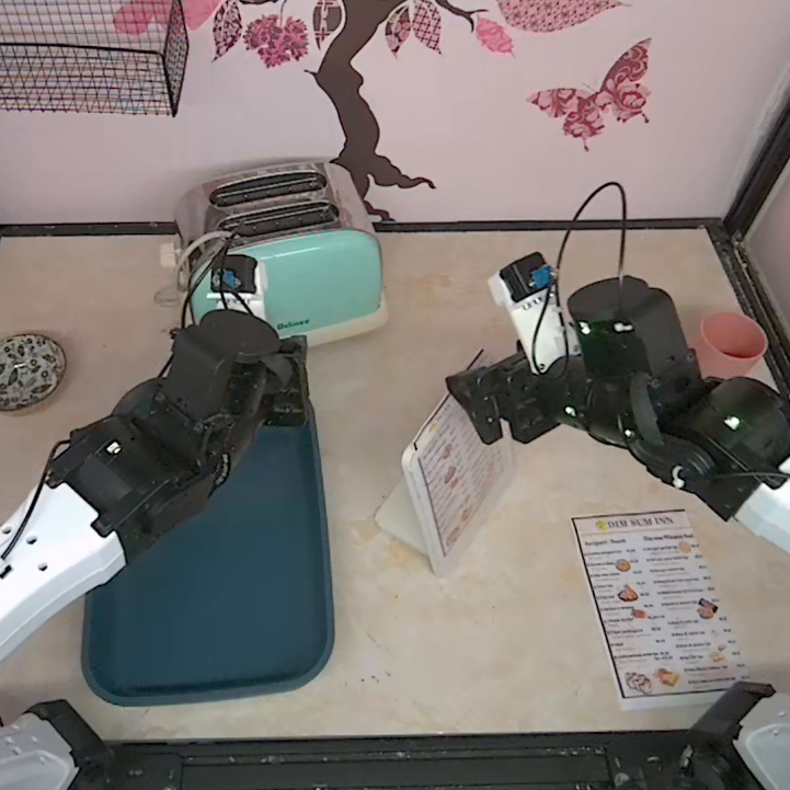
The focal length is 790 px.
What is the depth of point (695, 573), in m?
0.89
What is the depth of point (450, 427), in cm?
80.0
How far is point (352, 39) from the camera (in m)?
1.05
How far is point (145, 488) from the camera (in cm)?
49.5
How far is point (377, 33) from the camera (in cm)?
104.1
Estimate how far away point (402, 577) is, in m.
0.89
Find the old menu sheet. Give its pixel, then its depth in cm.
(668, 642), 84.6 cm
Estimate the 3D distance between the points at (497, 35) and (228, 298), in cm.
63.8
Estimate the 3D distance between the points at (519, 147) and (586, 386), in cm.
65.2
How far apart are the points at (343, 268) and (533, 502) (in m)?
0.36
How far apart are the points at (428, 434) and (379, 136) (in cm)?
55.5
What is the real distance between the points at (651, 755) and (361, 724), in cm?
28.5
